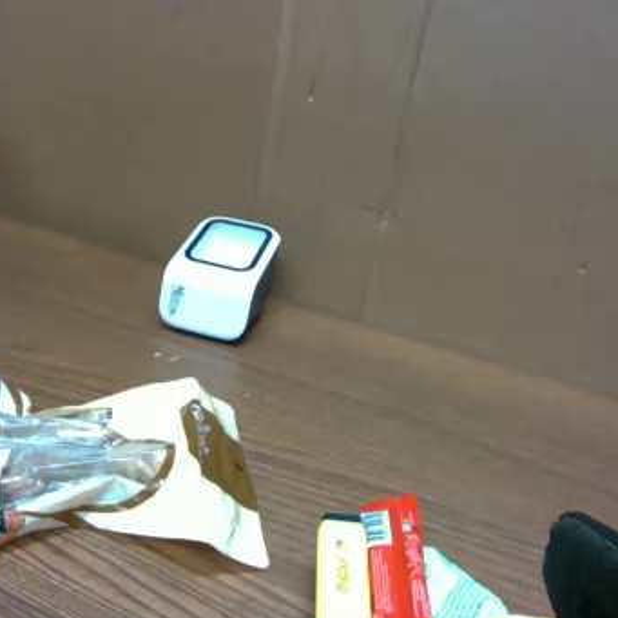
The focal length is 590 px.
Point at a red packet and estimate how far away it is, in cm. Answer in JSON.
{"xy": [390, 515], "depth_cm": 32.7}
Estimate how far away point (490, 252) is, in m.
0.575
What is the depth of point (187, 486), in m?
0.329
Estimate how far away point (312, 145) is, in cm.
61.8
